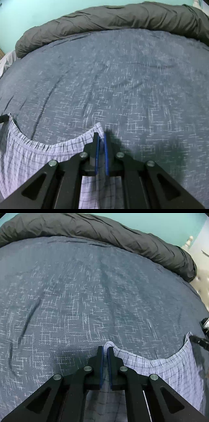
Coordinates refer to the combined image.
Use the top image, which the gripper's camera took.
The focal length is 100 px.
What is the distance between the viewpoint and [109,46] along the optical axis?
0.314 meters

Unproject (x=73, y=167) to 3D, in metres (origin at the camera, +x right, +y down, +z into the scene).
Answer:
(-0.023, 0.047, 0.060)

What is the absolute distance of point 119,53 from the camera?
27.3 cm

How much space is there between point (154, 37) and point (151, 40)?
0.065m

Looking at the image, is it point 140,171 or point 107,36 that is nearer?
point 140,171

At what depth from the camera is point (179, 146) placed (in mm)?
103

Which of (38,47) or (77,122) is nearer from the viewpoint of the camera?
(77,122)

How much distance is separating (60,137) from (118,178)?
0.106m

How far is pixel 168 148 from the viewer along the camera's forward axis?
10.7cm

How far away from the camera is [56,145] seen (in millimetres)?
131

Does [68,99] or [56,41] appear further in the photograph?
[56,41]

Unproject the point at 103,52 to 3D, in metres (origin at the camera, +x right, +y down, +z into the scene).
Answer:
(-0.001, -0.168, 0.290)

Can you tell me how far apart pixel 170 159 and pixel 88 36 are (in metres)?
0.587

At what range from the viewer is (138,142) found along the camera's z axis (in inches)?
4.83

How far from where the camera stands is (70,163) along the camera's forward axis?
6.5 cm

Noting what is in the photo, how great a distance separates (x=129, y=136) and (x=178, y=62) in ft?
0.895

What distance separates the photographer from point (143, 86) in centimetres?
18.0

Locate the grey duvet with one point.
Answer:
(117, 20)
